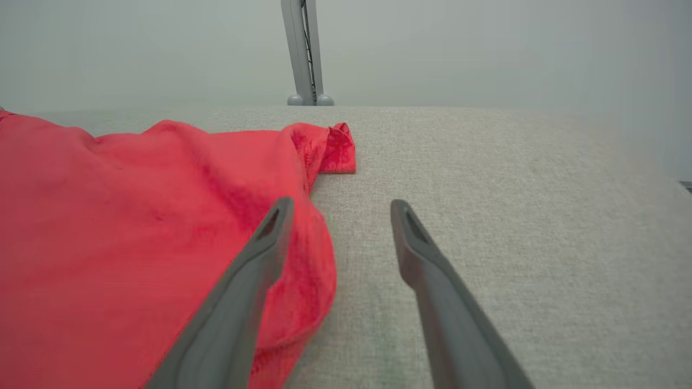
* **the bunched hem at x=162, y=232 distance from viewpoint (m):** 0.174
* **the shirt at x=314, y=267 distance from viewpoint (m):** 0.143
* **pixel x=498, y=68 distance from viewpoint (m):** 0.516
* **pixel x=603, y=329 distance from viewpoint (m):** 0.132
